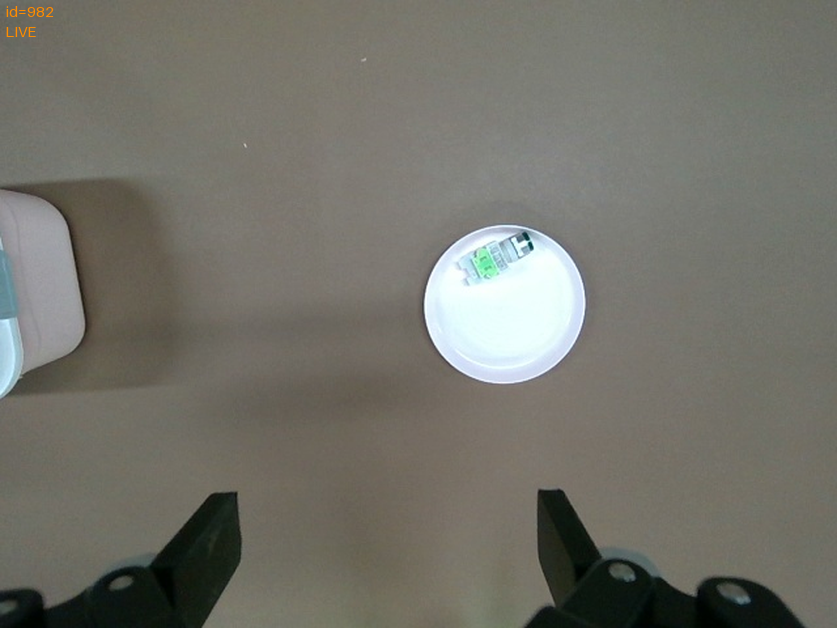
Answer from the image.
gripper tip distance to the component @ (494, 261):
0.428 m
